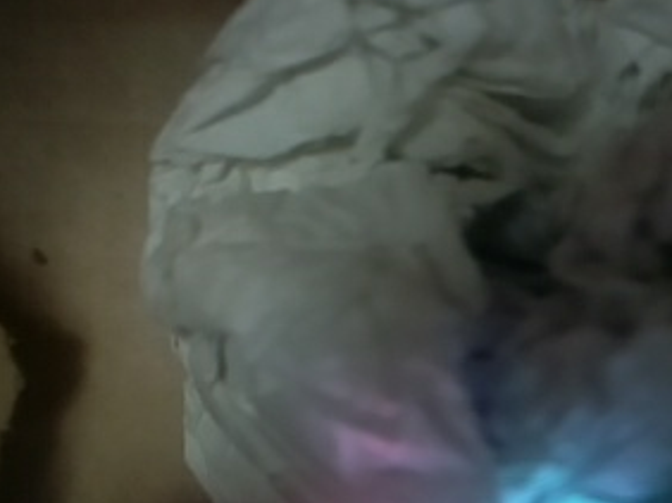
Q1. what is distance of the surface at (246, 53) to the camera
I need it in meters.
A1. 0.08

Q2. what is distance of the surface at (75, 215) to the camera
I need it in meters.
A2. 0.08

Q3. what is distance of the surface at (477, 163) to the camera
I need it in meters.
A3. 0.07

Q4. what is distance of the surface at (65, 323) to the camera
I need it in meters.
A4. 0.08

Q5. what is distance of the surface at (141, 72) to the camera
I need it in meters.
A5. 0.08

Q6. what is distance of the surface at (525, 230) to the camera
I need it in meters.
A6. 0.07

